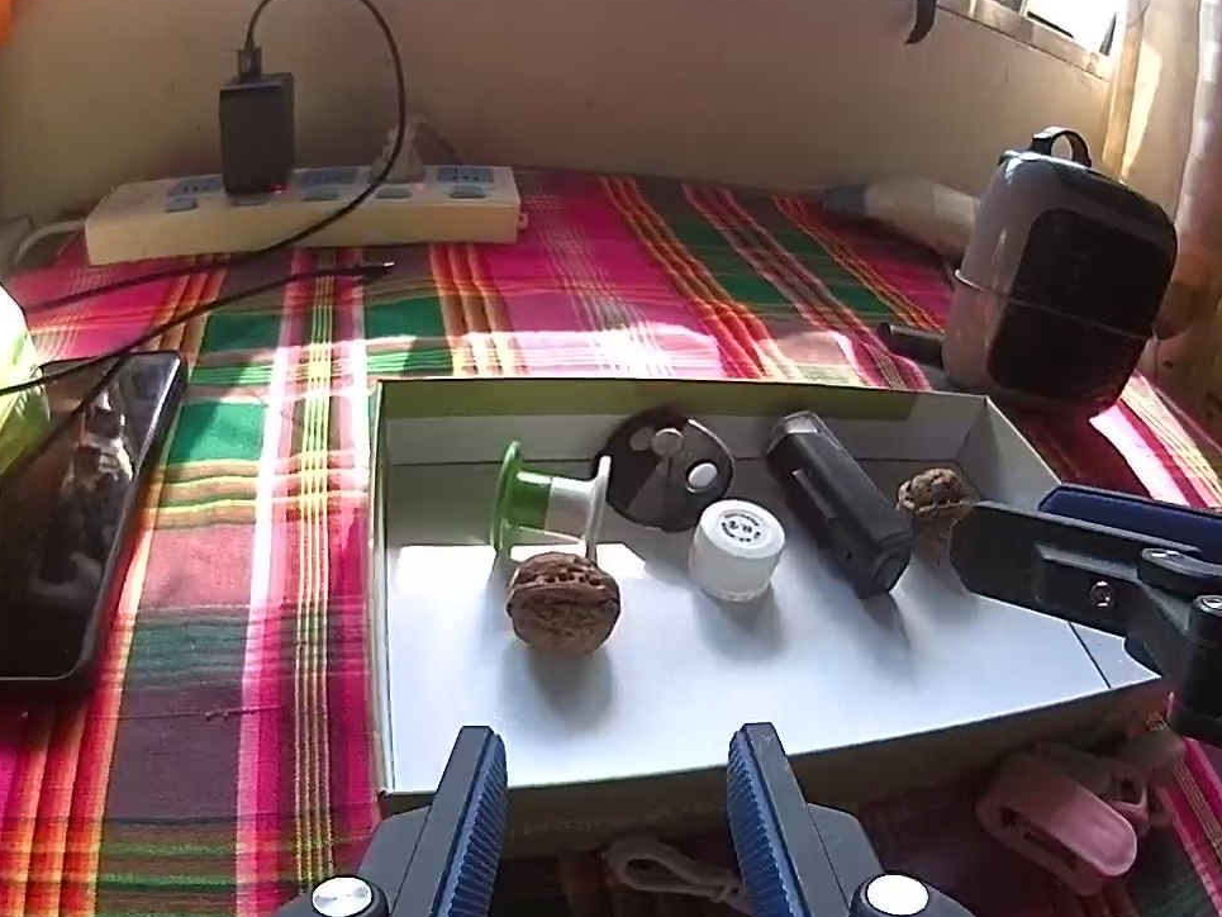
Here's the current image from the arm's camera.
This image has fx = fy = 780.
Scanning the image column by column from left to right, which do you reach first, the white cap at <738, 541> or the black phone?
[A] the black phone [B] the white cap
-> A
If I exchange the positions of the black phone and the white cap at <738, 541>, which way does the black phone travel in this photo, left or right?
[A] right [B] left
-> A
